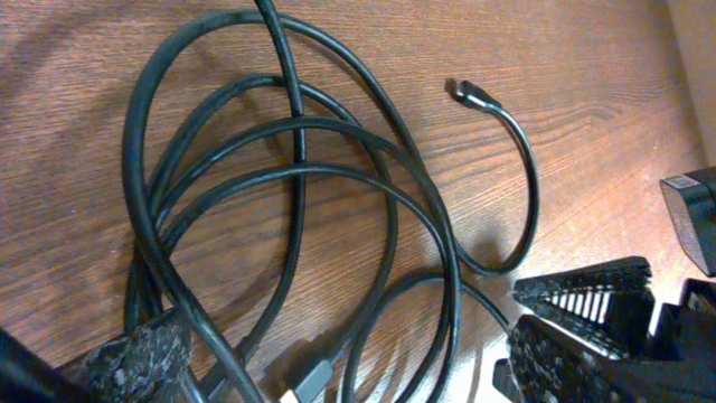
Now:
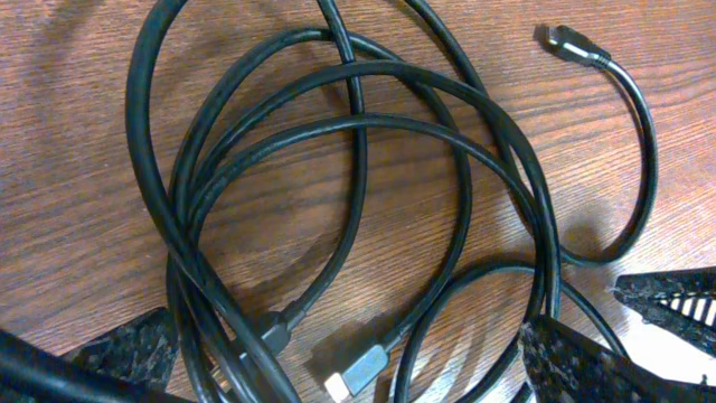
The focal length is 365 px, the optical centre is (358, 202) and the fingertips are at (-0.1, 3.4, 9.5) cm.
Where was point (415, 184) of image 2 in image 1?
[355, 215]
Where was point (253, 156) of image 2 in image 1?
[218, 198]
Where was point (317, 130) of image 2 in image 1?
[269, 175]
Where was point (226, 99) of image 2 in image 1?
[190, 140]
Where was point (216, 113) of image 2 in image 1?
[181, 154]
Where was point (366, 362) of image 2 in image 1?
[315, 376]
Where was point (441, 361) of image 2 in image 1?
[383, 366]
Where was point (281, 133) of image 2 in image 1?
[238, 178]
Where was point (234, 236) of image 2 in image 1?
[200, 271]
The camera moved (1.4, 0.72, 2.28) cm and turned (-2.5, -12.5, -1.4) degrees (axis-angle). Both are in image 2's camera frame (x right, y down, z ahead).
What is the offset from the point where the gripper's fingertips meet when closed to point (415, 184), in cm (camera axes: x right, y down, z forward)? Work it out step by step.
Same point in image 1: (355, 215)
Lens distortion: small
Without the rotation = (355, 215) rotated by (2.5, 12.5, 1.4) degrees = (436, 200)
Parallax in x = 436 - 415 = 21 px
Pixels from centre = 436 - 358 = 78 px
Depth = (focal length * move right - pixels from centre * move ahead) / parallax = (365 * 1.4 - 78 * 2.28) / 21 = (511 - 177.84) / 21 = 333.16 / 21 = 15.9 cm
Right of the camera = (x - centre x) * depth / focal length = (415 - 358) * 15.9 / 365 = 2.5 cm
Down from the camera = (y - centre y) * depth / focal length = (184 - 202) * 15.9 / 365 = -0.8 cm
Offset = (right, down, depth) - fingertips = (2.5, -0.8, 15.9) - (-0.1, 3.4, 9.5) = (2.6, -4.2, 6.4) cm
Is that point where the fingertips would close? no
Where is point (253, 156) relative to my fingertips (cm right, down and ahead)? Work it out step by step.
Same point in image 1: (218, 198)
Lens distortion: small
Without the rotation = (218, 198) rotated by (2.5, 12.5, 1.4) degrees = (304, 180)
Parallax in x = 304 - 253 = 51 px
Pixels from centre = 304 - 358 = -54 px
Depth = (focal length * move right - pixels from centre * move ahead) / parallax = (365 * 1.4 - (-54) * 2.28) / 51 = (511 - (-123.12)) / 51 = 634.12 / 51 = 12.4 cm
Right of the camera = (x - centre x) * depth / focal length = (253 - 358) * 12.4 / 365 = -3.6 cm
Down from the camera = (y - centre y) * depth / focal length = (156 - 202) * 12.4 / 365 = -1.6 cm
Offset = (right, down, depth) - fingertips = (-3.6, -1.6, 12.4) - (-0.1, 3.4, 9.5) = (-3.5, -5.0, 2.9) cm
Is that point where the fingertips would close? no
